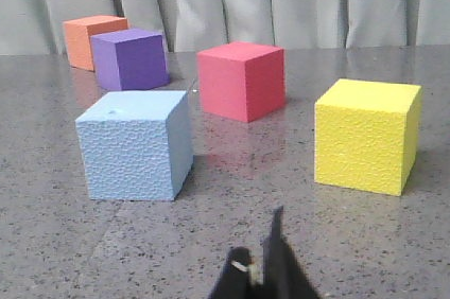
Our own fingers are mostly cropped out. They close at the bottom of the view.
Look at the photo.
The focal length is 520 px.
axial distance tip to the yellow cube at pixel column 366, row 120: 22.2 cm
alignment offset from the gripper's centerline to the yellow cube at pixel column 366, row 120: Right by 6.9 cm / down by 3.3 cm
